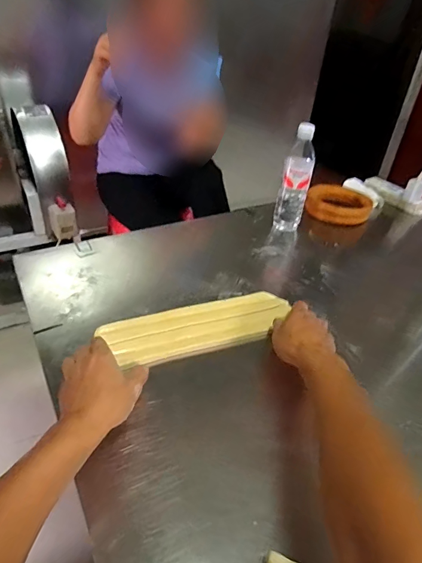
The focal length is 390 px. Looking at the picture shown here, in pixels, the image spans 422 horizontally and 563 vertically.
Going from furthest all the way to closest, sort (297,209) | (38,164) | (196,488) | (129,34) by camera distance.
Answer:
(38,164)
(129,34)
(297,209)
(196,488)

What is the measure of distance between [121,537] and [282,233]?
702 mm

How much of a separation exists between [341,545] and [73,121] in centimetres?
118.7

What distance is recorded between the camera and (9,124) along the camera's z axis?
5.320 ft

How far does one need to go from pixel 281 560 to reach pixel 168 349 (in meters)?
0.310

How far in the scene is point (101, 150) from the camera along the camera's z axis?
4.795 ft

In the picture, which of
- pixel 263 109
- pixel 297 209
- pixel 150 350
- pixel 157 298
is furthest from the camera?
pixel 263 109

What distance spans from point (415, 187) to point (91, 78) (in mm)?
920

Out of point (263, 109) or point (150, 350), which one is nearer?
point (150, 350)

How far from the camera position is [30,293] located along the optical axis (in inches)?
26.09

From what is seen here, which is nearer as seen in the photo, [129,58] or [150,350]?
[150,350]

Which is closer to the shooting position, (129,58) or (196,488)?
(196,488)

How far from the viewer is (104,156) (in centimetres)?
146.7

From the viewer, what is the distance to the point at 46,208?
1516 mm

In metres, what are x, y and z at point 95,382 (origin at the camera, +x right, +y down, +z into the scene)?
(-0.127, 0.111, 0.426)

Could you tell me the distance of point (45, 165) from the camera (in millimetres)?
1455

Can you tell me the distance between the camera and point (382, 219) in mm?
1127

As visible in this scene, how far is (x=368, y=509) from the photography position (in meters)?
0.282

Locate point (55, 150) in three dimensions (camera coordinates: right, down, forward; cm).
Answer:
(-58.8, -49.3, 146.2)

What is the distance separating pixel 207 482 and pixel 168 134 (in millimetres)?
1205

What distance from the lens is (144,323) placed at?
0.619 m

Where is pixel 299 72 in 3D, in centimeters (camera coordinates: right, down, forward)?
(57.9, -136.3, 252.6)

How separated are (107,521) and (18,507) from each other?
0.113m
